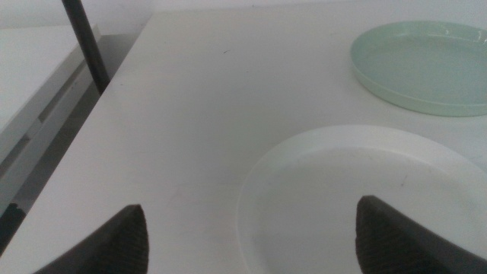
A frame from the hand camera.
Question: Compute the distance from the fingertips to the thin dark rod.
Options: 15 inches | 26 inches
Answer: 15 inches

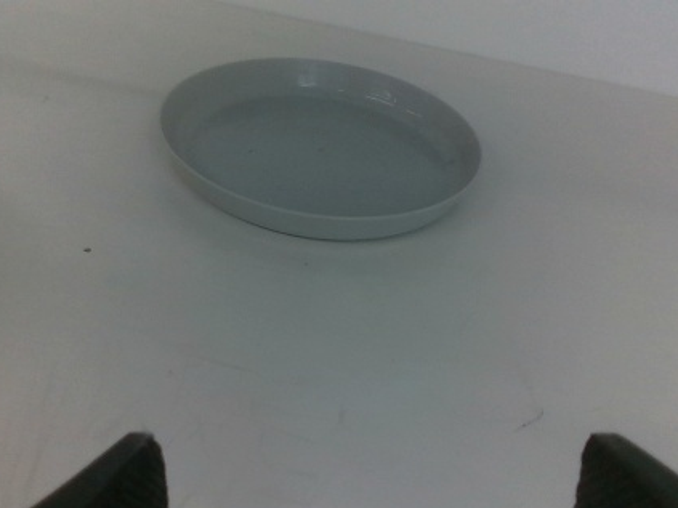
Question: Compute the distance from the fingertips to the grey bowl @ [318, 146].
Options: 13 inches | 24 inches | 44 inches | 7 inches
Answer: 13 inches

